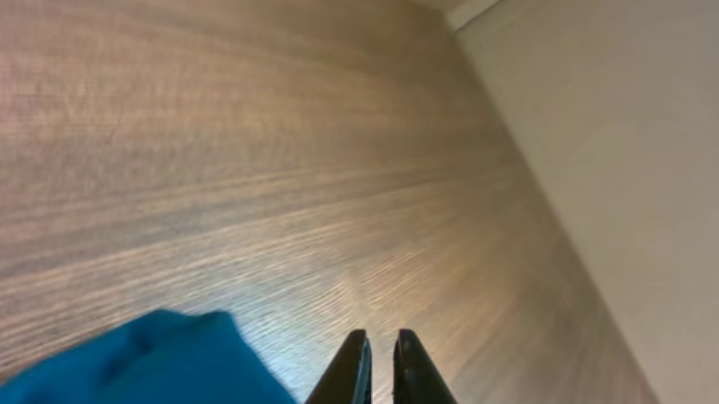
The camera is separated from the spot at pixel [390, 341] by 282 mm.
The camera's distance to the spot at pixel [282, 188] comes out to 274 mm.
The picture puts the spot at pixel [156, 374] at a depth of 178 mm.
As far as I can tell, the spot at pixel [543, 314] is 466 mm from the camera.
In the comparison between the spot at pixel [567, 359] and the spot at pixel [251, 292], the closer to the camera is the spot at pixel [251, 292].
